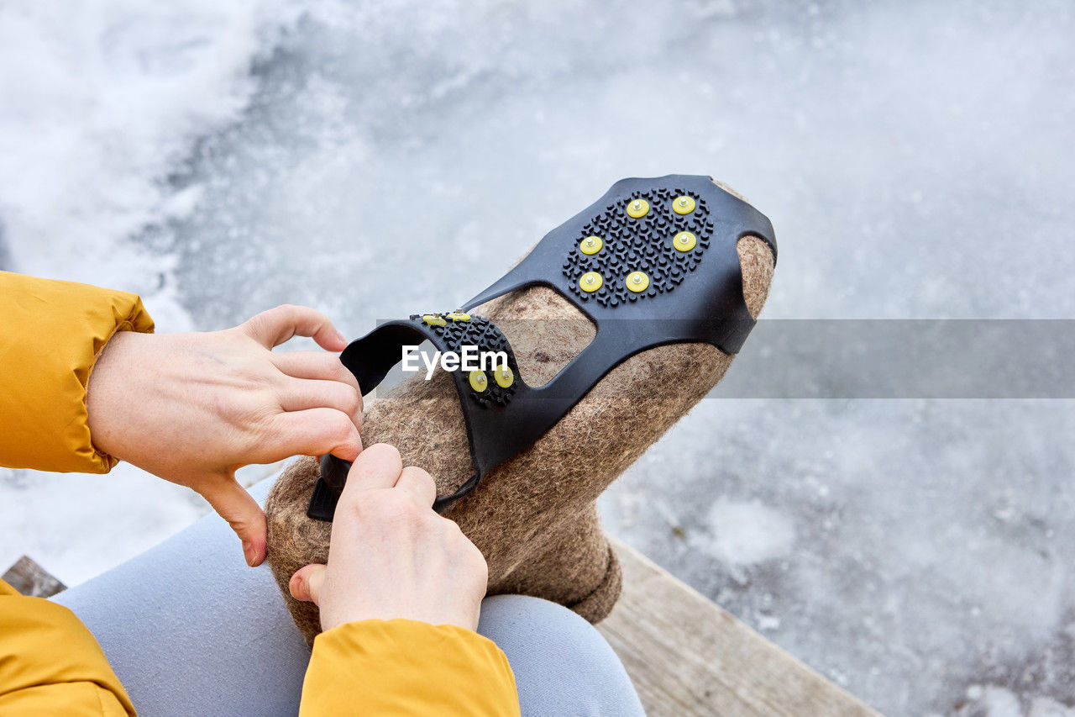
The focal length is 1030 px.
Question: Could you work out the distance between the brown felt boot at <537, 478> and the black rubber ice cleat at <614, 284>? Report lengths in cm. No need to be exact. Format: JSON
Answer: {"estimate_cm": 11}

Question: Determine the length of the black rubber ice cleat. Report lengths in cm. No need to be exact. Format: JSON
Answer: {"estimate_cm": 27}

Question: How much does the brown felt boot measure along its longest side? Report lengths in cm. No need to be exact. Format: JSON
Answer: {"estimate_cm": 27}

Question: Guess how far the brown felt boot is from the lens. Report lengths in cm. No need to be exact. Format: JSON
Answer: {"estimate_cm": 49}

